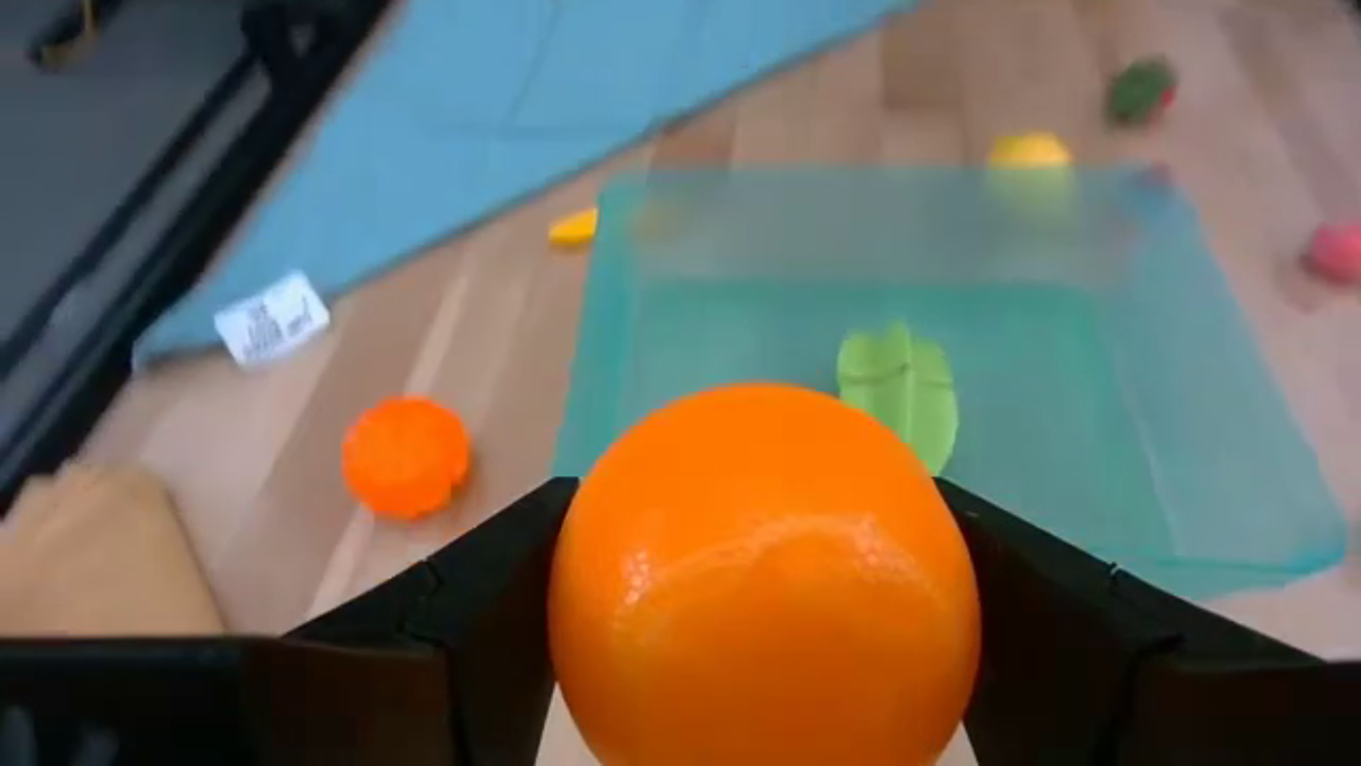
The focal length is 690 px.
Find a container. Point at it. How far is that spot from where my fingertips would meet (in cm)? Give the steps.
Where the fingertips would meet: pixel (750, 510), depth ≈ 11.0 cm
Container: pixel (1064, 405), depth ≈ 31.4 cm
Forward = object depth − fingertip depth = 31.4 − 11.0 = 20.4 cm
Right of the fingertips ≈ 16.3 cm
Down from the fingertips ≈ -1.2 cm
Straight-line distance = √(forward² + right² + down²) = √(20.4² + 16.3² + (-1.2)²) = 26.1 cm
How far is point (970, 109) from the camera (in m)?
0.439
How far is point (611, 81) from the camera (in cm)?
46.5
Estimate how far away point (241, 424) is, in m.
0.324
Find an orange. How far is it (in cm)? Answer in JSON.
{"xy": [764, 575], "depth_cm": 6.9}
